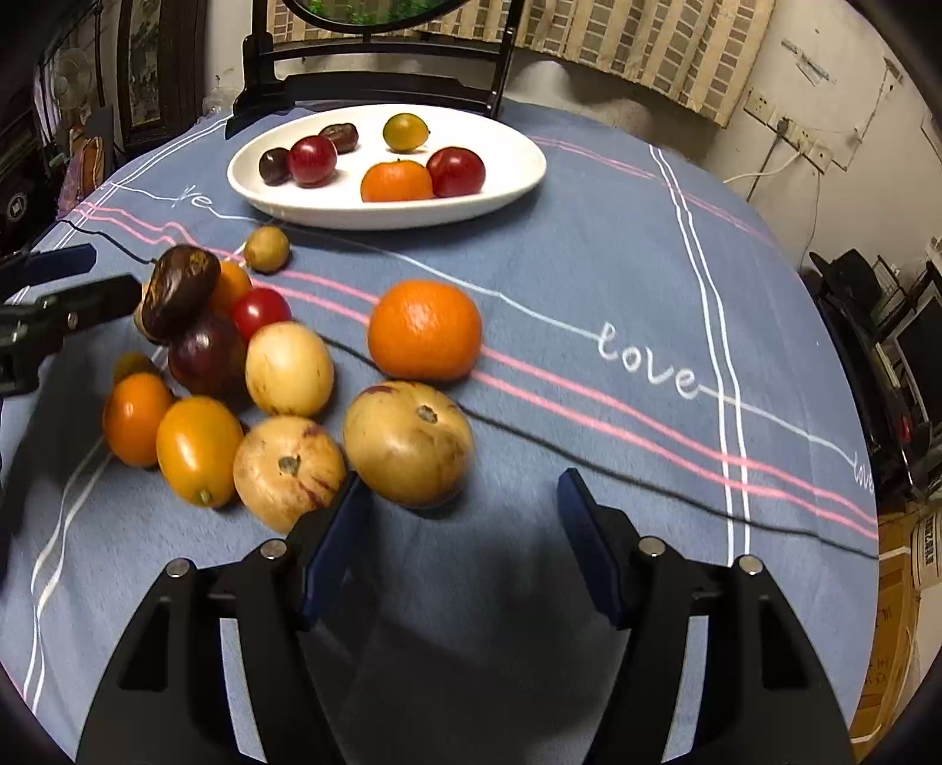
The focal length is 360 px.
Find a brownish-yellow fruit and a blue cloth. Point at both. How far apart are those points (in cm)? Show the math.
Brownish-yellow fruit: at (407, 436), depth ≈ 10.3 cm
Blue cloth: at (629, 290), depth ≈ 20.7 cm
Gap across the image ≈ 14.1 cm
Depth gap = 20.7 − 10.3 = 10.4 cm
Total distance = √(gap across the image² + depth gap²) = √(14.1² + 10.4²) = 17.5 cm
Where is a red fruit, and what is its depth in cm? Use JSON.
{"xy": [312, 160], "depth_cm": 20.7}
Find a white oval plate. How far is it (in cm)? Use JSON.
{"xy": [515, 163], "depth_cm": 26.0}
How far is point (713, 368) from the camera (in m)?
0.181
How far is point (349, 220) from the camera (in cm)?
17.6
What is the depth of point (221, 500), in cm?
9.9
